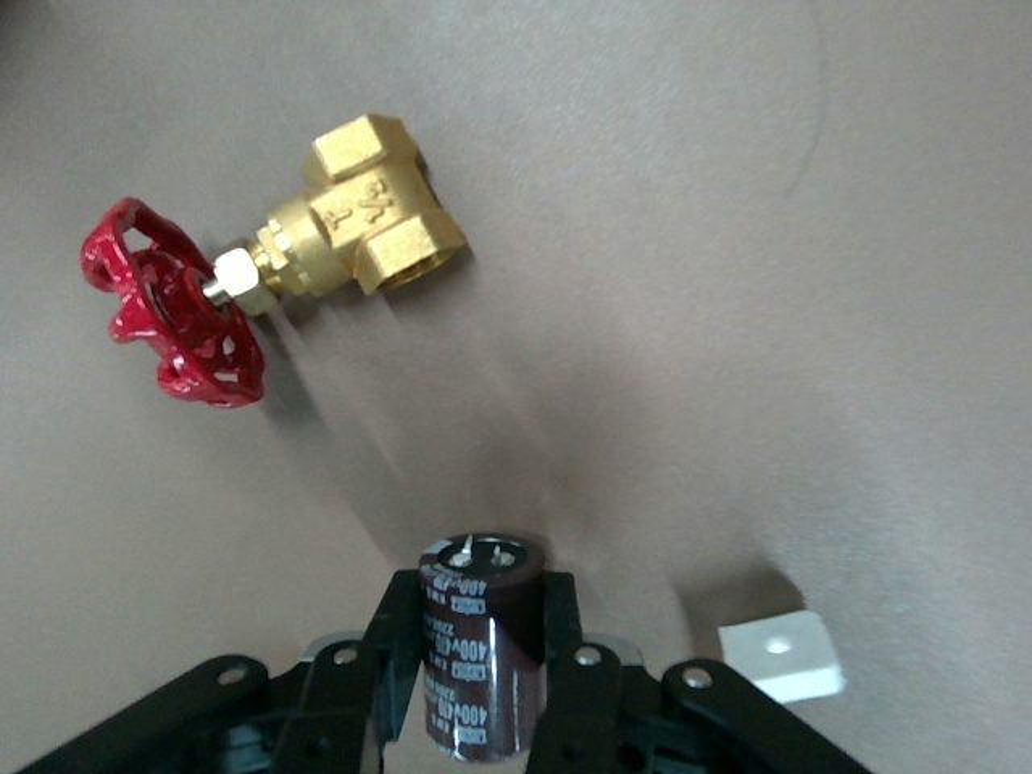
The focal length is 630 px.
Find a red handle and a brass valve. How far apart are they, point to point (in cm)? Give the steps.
Red handle: at (213, 363), depth ~ 14.3 cm
Brass valve: at (366, 224), depth ~ 13.8 cm
Offset across the image ~ 4.7 cm
Depth offset = 14.3 - 13.8 = 0.5 cm
Distance = sqrt(offset across the image**2 + depth offset**2) = sqrt(4.7**2 + 0.5**2) = 4.7 cm
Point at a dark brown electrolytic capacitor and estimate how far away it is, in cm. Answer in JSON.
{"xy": [478, 579], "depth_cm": 14.1}
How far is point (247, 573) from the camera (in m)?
0.188
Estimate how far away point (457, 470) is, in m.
0.172
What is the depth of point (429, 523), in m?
0.176
